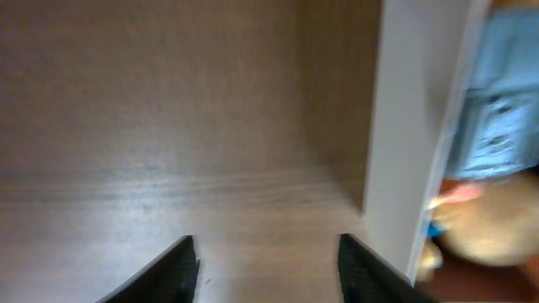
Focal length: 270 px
Relative to the hand, does the grey-blue toy at (501, 100) fall on the left or right? Answer in a sentence.
=> To bring the tool in line with the grey-blue toy at (501, 100), nudge it right.
Estimate how much forward motion is left before the fingertips draw level with the grey-blue toy at (501, 100). I need it in centimetres. Answer in a sentence.
=> Only counting the approach direction, the grey-blue toy at (501, 100) is forward of the fingertip plane by 5.1 centimetres.
up or down in the picture so the gripper points at the grey-blue toy at (501, 100)
Answer in a sentence.
=> To face the grey-blue toy at (501, 100) head-on, the arm should shift in its camera frame up.
